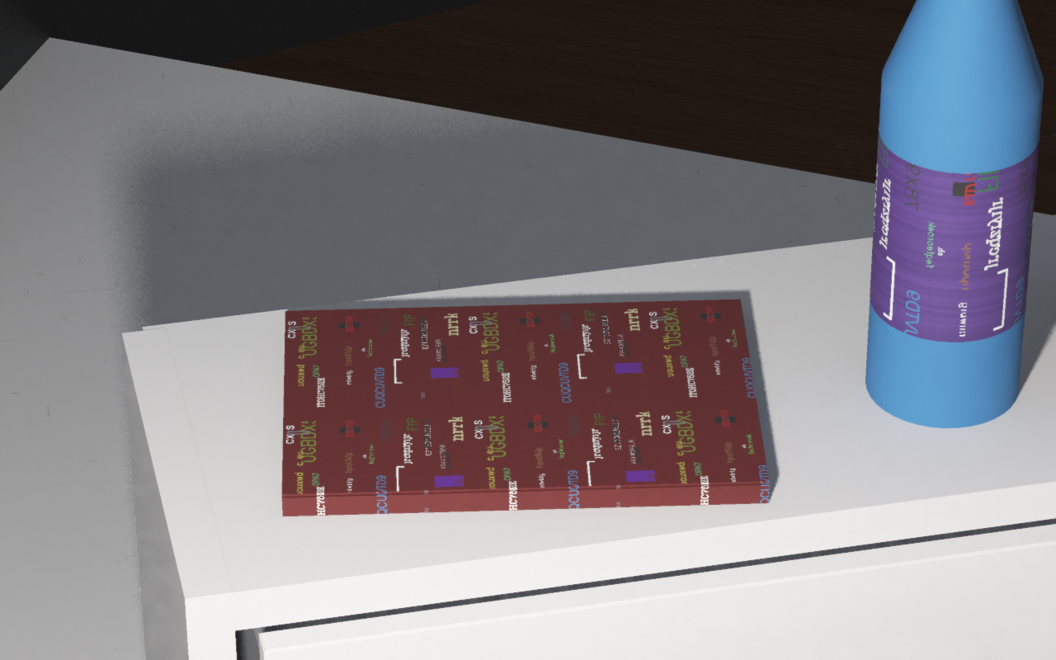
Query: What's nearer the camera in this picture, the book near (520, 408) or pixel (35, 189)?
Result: The nearer one is the book near (520, 408).
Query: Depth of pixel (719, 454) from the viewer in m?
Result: That's 1.5 m.
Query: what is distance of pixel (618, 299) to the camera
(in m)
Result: Pixel (618, 299) sits about 1.6 m away.
